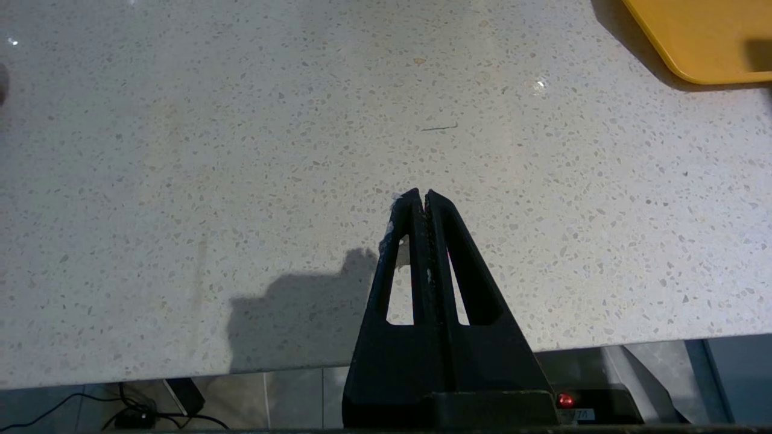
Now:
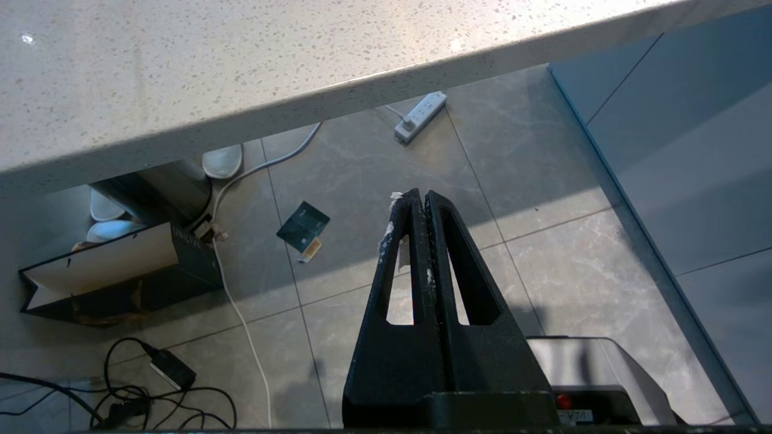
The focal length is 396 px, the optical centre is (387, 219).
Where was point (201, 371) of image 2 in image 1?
[211, 398]
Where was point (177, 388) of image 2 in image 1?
[183, 412]
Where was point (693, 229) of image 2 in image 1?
out of view
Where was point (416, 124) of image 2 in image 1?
hidden
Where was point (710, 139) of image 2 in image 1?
out of view
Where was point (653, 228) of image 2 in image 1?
[727, 376]
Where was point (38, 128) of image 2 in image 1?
[69, 334]
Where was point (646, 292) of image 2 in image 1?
out of view
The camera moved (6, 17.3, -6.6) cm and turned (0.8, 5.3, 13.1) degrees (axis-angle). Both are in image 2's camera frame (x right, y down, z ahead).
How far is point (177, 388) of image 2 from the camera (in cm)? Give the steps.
Same point in image 1: (183, 412)
Lens distortion: small
With the camera's turn undone = (183, 412) rotated by (-0.8, -5.3, -13.1) degrees = (187, 477)
Shift in y = 477 - 388 = 89 px
Pixels from centre = 477 - 219 = 258 px
Depth = (focal length * move down - pixels from centre * move ahead) / shift = (396 * 17.3 - 258 * (-6.6)) / 89 = (6850.8 - (-1702.8)) / 89 = 8553.6 / 89 = 96.1 cm
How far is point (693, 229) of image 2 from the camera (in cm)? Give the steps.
Same point in image 1: out of view, so can't triangulate
Depth by eye ≈ 90.8 cm
